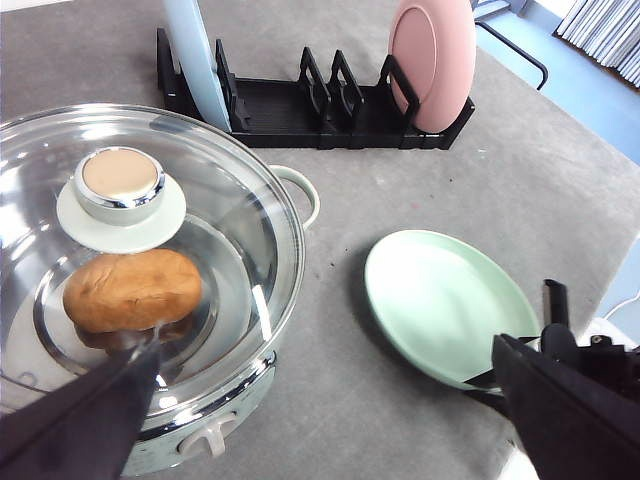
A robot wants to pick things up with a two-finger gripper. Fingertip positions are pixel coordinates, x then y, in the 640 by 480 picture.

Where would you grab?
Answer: [[356, 328], [401, 309]]

